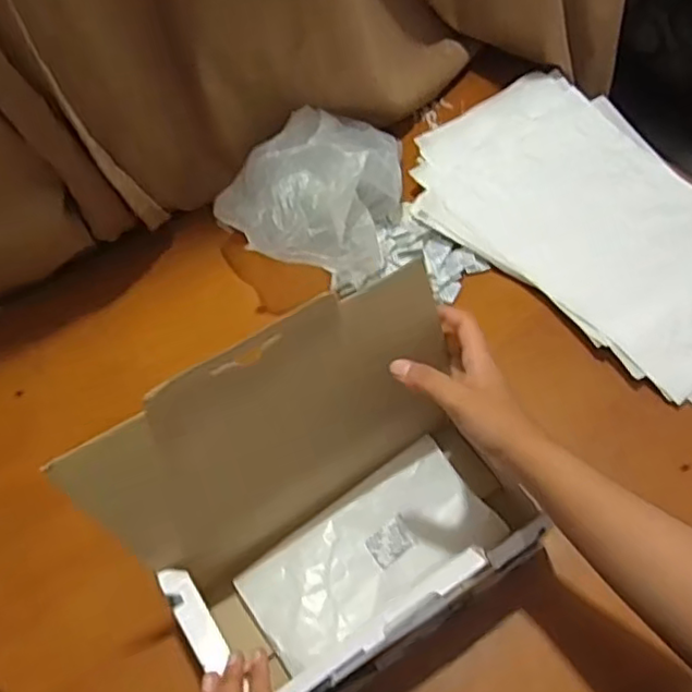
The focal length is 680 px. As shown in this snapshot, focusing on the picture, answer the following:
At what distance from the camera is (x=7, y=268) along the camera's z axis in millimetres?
787

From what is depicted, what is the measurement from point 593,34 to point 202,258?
57.1cm

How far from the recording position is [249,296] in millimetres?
788

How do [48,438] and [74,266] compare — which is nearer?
[48,438]

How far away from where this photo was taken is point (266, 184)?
2.353 ft

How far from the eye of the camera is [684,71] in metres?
1.699

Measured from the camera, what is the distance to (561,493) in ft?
1.397

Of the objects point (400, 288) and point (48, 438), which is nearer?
point (400, 288)

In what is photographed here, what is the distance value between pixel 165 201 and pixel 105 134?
0.497 ft

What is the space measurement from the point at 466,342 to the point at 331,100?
0.401m

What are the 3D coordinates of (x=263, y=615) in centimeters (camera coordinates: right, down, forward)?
(-6.6, 22.6, 57.7)

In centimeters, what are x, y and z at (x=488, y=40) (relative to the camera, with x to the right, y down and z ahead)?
(19.2, -40.3, 88.3)

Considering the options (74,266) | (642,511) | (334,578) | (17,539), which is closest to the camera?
(642,511)

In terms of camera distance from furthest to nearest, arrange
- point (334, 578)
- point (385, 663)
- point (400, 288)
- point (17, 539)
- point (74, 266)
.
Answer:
1. point (74, 266)
2. point (17, 539)
3. point (334, 578)
4. point (385, 663)
5. point (400, 288)

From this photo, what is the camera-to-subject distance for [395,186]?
768mm

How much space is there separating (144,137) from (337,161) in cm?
20.7

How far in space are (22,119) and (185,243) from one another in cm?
23.8

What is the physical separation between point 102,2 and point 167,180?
22.6 centimetres

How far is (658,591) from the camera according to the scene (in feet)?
1.268

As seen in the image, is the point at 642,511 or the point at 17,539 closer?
the point at 642,511

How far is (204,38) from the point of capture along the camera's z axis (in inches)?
26.15

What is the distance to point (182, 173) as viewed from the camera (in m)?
0.825

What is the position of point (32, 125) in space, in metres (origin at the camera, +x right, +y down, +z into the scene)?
(-0.268, -0.191, 0.637)
